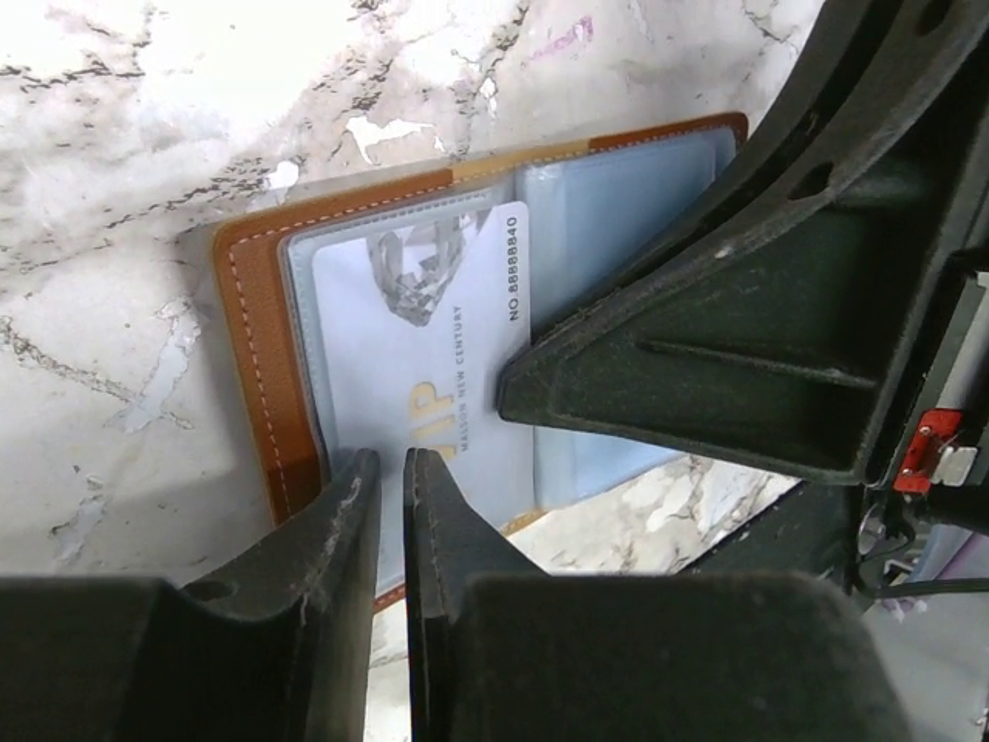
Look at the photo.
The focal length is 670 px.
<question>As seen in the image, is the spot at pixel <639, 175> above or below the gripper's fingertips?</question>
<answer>Above</answer>
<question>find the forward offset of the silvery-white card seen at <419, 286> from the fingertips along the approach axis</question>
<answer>About 2.6 centimetres</answer>
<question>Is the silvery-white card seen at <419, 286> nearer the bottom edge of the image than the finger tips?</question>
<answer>No</answer>
